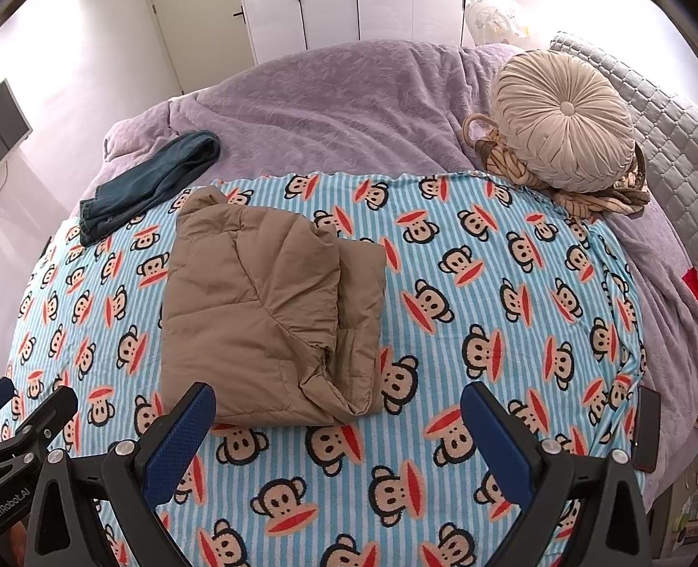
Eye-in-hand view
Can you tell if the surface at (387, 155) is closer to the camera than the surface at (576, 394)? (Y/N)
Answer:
N
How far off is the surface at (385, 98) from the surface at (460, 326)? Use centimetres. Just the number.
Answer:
66.4
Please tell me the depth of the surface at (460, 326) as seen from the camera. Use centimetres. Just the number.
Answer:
40.9
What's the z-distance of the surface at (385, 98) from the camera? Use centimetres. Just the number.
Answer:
70.0
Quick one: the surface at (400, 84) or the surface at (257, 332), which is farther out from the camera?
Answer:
surface at (400, 84)
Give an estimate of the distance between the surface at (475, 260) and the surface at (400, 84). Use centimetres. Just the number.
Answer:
56.7
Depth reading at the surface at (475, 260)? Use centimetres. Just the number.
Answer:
47.8
